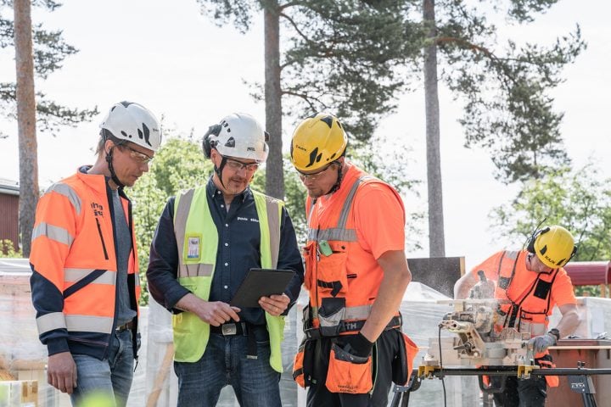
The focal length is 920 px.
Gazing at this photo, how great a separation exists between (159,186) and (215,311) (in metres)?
43.7

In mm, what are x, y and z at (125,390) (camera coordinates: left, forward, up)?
(932, 4766, -968)

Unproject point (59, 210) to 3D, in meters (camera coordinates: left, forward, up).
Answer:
(1.19, 4.47, -0.04)

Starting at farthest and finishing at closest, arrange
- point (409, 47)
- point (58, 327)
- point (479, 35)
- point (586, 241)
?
point (586, 241)
point (479, 35)
point (409, 47)
point (58, 327)

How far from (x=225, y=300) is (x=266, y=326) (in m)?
0.26

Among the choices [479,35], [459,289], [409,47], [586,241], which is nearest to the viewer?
[459,289]

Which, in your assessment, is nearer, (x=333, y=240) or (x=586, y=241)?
(x=333, y=240)

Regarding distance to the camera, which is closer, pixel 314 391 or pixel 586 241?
pixel 314 391

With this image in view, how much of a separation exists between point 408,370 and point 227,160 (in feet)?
4.84

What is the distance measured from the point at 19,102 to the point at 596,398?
43.7 ft

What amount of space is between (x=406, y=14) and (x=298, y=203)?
22.3 metres

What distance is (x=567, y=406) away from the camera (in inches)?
338

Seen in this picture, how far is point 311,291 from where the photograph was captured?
4965 mm

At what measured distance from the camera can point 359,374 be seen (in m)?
4.60

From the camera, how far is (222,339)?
4.79 metres

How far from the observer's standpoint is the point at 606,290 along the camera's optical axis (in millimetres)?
17203

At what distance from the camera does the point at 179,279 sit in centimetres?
490

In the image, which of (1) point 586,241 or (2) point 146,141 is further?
(1) point 586,241

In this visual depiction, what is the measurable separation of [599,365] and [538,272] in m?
1.07

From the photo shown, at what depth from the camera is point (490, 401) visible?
9359 mm

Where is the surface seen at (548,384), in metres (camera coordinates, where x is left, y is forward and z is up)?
(-2.06, 7.80, -1.53)

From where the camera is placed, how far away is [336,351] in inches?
185

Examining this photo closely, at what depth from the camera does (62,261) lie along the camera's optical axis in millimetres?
4418
